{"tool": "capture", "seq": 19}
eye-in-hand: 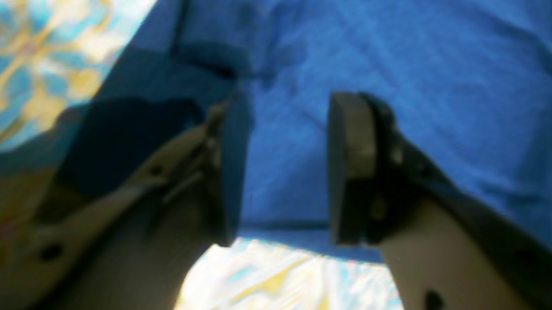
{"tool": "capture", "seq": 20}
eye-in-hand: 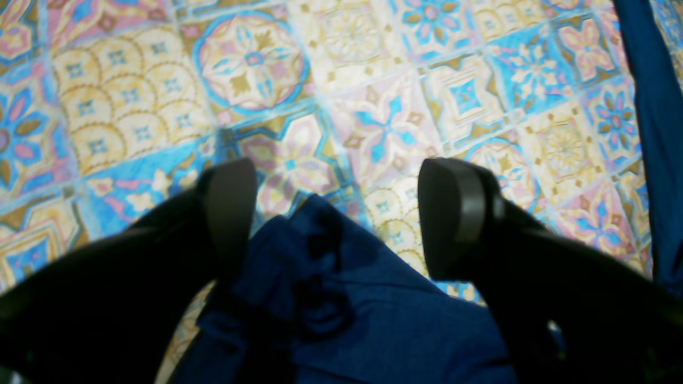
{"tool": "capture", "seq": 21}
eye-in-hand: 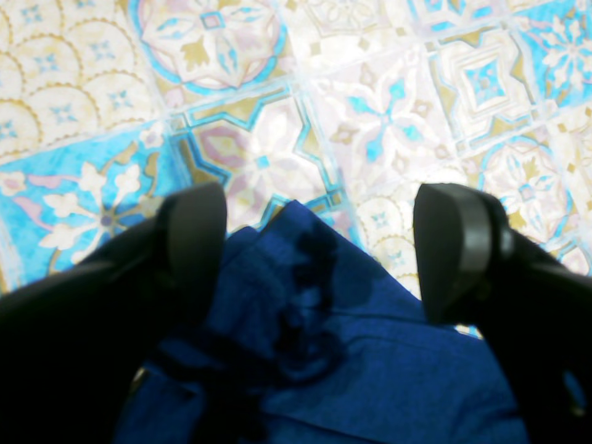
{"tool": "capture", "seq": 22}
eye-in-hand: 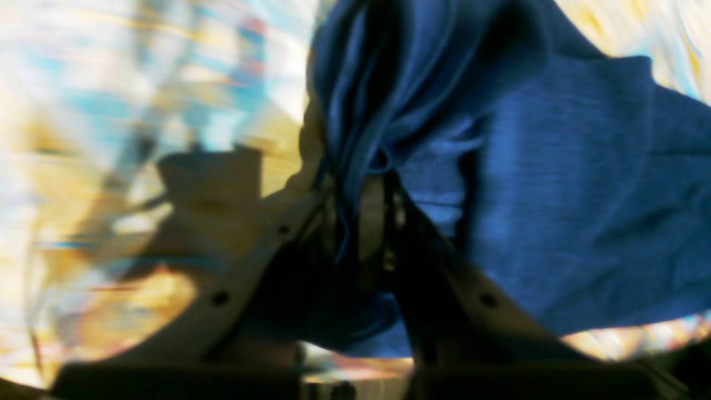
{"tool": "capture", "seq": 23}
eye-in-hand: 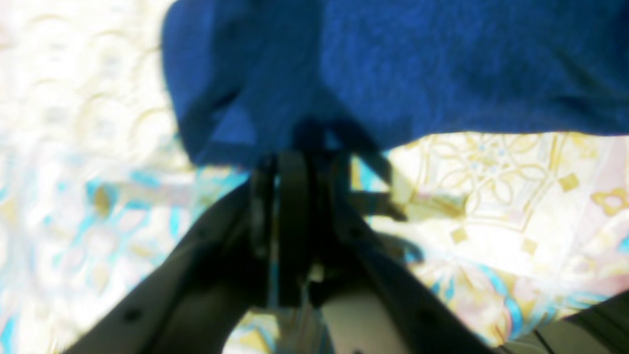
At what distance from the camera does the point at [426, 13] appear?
approx. 14.8 cm

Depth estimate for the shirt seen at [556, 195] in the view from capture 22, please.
approx. 14.5 cm

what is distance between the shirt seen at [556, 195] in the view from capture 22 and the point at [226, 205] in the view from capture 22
approx. 15.1 cm

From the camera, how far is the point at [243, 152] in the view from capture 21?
approx. 20.7 cm

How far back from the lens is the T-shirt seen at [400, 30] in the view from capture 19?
approx. 25.3 cm

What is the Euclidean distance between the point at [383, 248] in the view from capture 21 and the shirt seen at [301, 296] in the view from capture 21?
approx. 6.2 cm

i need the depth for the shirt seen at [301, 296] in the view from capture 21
approx. 20.1 cm

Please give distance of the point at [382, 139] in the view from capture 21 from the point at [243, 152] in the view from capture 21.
approx. 9.2 cm

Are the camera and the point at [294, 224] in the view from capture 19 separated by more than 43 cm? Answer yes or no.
no

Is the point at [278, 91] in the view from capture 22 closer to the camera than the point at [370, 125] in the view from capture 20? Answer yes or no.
yes

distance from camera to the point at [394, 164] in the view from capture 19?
approx. 8.5 cm

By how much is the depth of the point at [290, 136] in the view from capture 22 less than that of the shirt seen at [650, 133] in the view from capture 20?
20.4 cm

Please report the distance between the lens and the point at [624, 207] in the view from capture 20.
approx. 30.8 cm

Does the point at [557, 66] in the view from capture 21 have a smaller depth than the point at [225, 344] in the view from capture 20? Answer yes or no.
no

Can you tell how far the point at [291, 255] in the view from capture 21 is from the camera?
approx. 20.2 cm

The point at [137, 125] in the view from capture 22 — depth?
approx. 11.3 cm

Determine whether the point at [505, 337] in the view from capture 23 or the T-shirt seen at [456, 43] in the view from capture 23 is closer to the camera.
the T-shirt seen at [456, 43] in the view from capture 23

